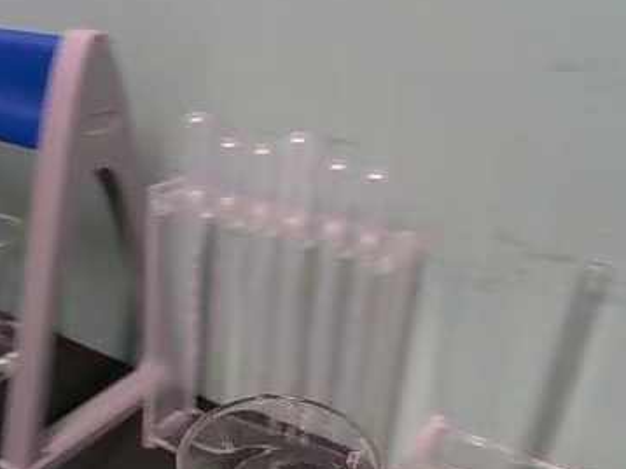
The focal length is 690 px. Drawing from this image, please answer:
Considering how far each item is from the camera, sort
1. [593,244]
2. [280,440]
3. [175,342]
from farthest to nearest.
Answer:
[175,342] > [593,244] > [280,440]

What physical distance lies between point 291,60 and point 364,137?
6.5cm

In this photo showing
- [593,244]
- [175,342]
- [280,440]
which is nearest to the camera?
[280,440]

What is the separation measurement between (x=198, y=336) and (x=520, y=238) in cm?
20.8

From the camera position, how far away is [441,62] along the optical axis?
0.377 metres

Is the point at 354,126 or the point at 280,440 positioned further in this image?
the point at 354,126

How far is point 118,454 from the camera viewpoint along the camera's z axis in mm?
446

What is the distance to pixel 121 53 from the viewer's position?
1.574ft

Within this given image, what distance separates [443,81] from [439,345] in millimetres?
155

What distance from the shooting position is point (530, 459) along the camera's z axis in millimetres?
405

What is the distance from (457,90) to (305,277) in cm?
14.6

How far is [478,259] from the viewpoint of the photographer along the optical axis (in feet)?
1.300

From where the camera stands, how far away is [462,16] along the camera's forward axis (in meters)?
0.366

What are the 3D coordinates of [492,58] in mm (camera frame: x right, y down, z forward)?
(90, -89, 365)

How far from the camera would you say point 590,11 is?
338 millimetres

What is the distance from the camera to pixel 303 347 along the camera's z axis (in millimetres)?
462

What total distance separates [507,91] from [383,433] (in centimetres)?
21.7

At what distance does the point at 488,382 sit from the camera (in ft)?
1.355

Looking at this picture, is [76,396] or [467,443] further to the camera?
[76,396]

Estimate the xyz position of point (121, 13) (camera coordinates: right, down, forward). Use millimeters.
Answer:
(-132, -153, 471)

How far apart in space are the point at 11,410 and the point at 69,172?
15.3cm

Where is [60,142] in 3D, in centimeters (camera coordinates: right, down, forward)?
(-14.3, -5.2, 37.9)

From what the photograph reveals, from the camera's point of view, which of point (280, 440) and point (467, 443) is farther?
point (467, 443)
